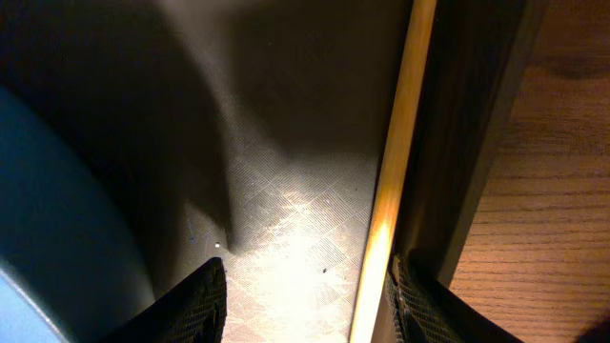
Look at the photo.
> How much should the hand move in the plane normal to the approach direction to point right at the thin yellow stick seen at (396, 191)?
3cm right, 3cm up
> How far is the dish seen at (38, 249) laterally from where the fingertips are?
4cm left
